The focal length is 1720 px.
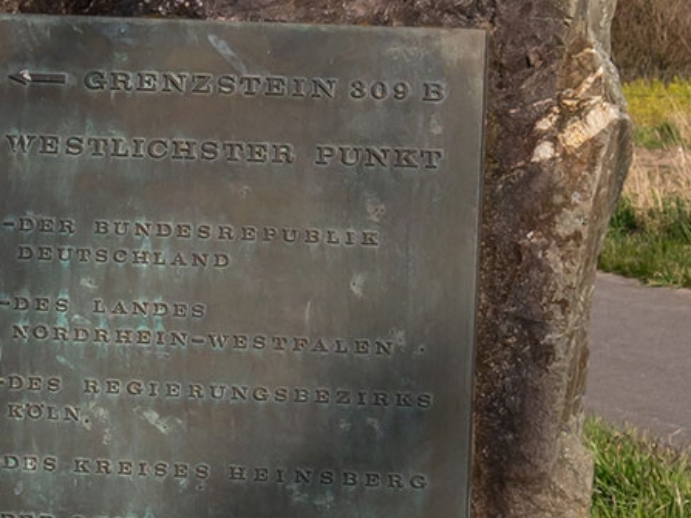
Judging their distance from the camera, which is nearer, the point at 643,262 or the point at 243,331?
the point at 243,331

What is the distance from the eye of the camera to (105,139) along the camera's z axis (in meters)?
2.75

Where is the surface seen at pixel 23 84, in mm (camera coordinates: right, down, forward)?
(-517, -282, 2727)

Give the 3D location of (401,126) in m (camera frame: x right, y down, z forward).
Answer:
(0.09, -0.21, 2.76)

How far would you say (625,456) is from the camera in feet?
19.2

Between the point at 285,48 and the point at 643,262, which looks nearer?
the point at 285,48

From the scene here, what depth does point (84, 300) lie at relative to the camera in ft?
9.07

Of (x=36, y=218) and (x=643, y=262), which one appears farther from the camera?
(x=643, y=262)

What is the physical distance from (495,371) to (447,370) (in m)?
0.10

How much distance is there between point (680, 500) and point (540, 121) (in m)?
2.76

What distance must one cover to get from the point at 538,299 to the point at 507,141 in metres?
0.26

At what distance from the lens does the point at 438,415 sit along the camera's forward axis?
2.78 meters

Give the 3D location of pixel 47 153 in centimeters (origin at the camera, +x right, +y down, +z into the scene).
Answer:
(-48, -17, 274)

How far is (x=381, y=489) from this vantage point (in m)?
2.78

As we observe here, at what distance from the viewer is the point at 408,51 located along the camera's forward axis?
2.76 m

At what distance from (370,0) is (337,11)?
0.06 meters

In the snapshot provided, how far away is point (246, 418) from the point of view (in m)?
2.78

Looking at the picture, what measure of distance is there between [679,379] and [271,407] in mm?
5866

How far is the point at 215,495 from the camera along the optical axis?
277 cm

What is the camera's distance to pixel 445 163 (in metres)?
2.77

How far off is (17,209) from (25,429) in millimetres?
357
